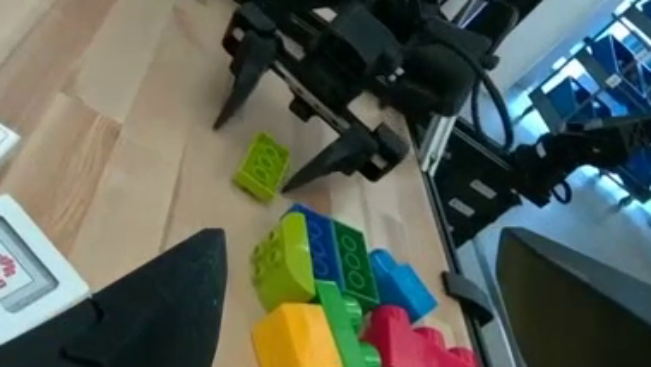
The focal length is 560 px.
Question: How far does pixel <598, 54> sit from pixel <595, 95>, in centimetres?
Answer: Estimated: 32.2 cm.

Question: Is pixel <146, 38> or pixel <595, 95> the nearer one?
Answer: Pixel <146, 38> is the nearer one.

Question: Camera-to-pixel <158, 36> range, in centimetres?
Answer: Estimated at 46.0 cm.

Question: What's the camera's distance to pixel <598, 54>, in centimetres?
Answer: It's roughly 431.4 cm from the lens.

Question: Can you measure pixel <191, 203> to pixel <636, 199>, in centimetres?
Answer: 552.3 cm or so.

